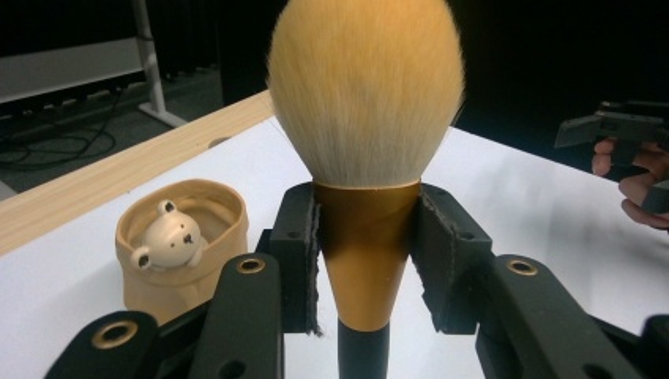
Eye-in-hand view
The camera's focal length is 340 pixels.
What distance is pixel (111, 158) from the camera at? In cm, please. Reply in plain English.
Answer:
In this image, the depth of pixel (111, 158) is roughly 40.6 centimeters.
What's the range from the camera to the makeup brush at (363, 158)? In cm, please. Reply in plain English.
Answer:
In this image, the depth of the makeup brush at (363, 158) is roughly 7.3 centimeters.
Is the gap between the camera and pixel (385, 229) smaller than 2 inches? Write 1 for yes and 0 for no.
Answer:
0
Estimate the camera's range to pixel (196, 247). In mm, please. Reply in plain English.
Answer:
From the lens, pixel (196, 247) is about 181 millimeters away.
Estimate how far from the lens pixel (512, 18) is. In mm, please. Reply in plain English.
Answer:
The estimated depth of pixel (512, 18) from the camera is 573 millimeters.
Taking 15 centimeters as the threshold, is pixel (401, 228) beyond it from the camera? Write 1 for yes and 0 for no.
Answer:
0
